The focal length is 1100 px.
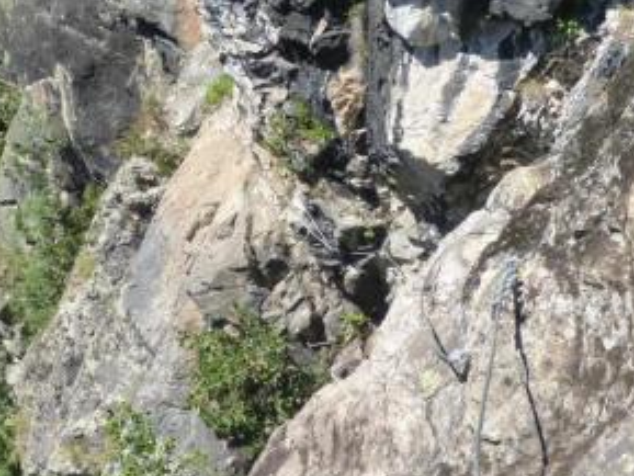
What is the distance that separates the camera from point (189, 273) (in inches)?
515

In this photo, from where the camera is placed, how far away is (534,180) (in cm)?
802

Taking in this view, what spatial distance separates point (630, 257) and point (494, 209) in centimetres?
230

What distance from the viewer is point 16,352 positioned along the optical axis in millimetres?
17337

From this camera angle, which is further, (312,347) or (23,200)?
(23,200)

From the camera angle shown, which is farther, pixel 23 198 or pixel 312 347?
pixel 23 198

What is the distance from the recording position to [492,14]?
934cm

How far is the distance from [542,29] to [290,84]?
331 centimetres

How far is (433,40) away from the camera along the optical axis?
9645 mm

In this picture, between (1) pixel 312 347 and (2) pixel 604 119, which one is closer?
(2) pixel 604 119

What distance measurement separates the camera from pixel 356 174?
1154 centimetres

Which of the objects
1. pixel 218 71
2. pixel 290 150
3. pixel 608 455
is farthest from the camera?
pixel 218 71

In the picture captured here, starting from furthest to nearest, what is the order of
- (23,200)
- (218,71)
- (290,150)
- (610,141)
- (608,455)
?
1. (23,200)
2. (218,71)
3. (290,150)
4. (610,141)
5. (608,455)

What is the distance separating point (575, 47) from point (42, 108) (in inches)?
427

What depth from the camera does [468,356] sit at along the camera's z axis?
6.46m

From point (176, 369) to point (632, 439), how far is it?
339 inches

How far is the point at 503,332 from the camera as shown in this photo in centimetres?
625

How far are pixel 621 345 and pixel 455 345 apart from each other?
4.03 ft

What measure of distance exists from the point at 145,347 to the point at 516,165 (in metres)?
5.59

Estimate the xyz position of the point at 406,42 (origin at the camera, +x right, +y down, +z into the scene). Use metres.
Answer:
(0.77, -1.71, 9.84)

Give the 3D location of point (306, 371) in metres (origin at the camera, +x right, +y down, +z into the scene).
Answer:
(-0.14, 1.50, 12.40)

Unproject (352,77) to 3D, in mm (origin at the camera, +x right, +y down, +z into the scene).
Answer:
(333, -1596, 11160)

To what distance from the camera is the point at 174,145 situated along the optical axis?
15.1 meters
